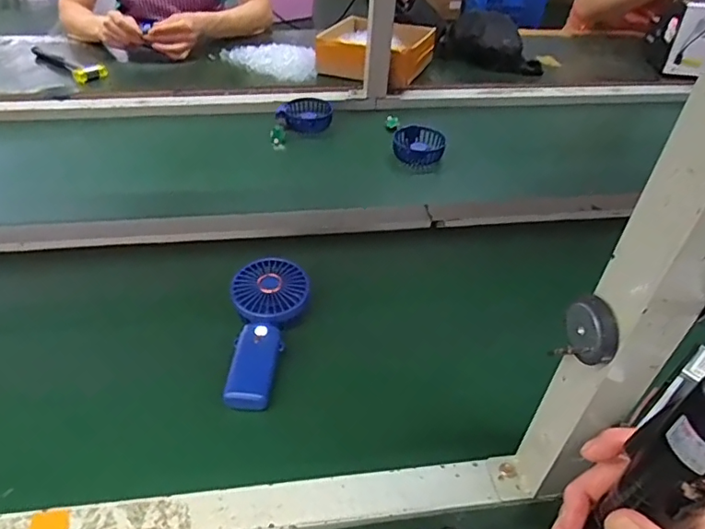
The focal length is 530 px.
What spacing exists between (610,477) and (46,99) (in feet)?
3.460

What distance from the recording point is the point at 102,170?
0.848 meters

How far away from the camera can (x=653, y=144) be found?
115.6 cm

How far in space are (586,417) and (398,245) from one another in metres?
0.352

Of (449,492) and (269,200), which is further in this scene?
(269,200)

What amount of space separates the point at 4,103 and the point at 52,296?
52.3 centimetres

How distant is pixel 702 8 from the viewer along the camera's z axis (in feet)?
3.603

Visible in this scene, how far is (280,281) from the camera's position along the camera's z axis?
0.603 m

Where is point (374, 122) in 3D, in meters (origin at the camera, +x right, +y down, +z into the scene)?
(0.040, -0.261, 0.981)

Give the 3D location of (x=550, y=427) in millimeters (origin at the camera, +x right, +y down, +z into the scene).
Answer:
(154, 127, 421)

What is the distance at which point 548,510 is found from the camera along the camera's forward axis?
46.0cm

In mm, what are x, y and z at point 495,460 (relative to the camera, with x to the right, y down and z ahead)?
(130, 178, 490)

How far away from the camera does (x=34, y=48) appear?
111.8cm

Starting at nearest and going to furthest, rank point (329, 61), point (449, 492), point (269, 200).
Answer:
1. point (449, 492)
2. point (269, 200)
3. point (329, 61)

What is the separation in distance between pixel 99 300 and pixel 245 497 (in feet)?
1.036

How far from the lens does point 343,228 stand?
71.2 cm

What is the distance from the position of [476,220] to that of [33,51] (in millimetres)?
999

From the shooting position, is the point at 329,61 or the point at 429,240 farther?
the point at 329,61

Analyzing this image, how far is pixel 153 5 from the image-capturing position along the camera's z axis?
1286 mm

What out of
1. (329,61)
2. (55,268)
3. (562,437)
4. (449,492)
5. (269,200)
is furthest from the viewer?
(329,61)

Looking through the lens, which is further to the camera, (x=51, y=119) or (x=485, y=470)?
(x=51, y=119)

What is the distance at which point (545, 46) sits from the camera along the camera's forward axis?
1.274 meters

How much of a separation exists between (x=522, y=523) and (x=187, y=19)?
1081mm
